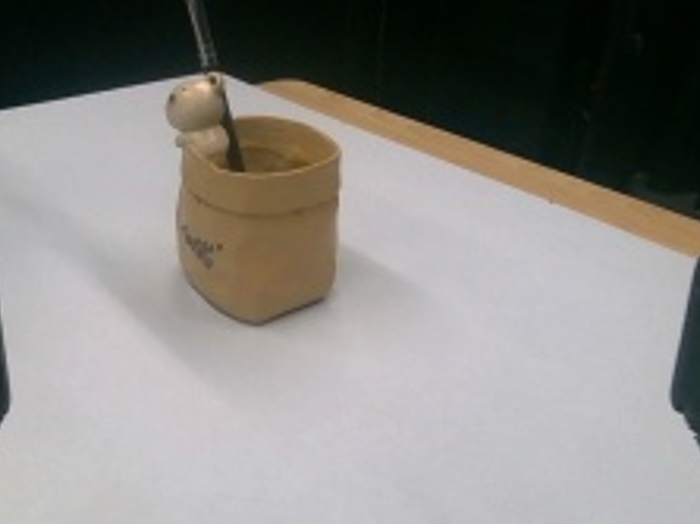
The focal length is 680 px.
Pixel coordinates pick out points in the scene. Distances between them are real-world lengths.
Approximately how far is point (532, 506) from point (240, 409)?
0.364 ft

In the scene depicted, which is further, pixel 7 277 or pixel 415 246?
pixel 415 246

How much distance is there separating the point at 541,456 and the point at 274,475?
99mm

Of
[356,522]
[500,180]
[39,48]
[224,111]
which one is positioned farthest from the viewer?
[39,48]

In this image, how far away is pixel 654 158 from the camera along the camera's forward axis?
2.07m

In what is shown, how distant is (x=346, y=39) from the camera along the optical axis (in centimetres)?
156.1

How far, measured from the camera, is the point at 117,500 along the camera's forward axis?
226 millimetres

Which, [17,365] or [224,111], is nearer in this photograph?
[17,365]

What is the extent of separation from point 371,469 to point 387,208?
0.720 ft

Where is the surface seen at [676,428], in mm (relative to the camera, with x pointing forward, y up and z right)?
(285, -65, 127)

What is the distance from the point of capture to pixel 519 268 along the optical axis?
0.39m

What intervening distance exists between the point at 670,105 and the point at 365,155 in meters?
1.75

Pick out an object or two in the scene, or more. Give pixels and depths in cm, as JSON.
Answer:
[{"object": "holder", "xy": [262, 233], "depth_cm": 29.5}]

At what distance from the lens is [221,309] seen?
0.32 metres

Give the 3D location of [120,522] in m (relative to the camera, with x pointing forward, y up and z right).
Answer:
(0.218, -0.085, -0.075)

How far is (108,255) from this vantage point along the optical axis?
0.36m

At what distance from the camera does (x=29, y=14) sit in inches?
39.49

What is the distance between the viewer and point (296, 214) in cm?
29.8
